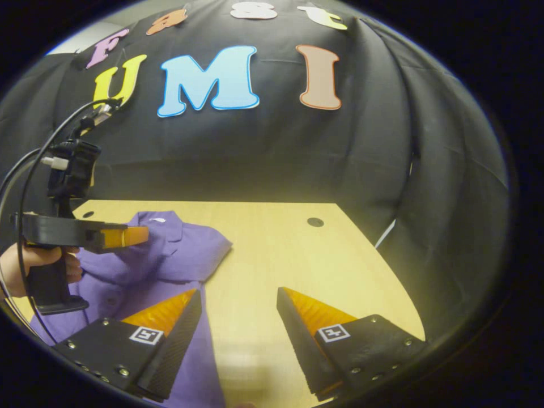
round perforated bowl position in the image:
Not in the image
garment position in the image:
(170, 249)
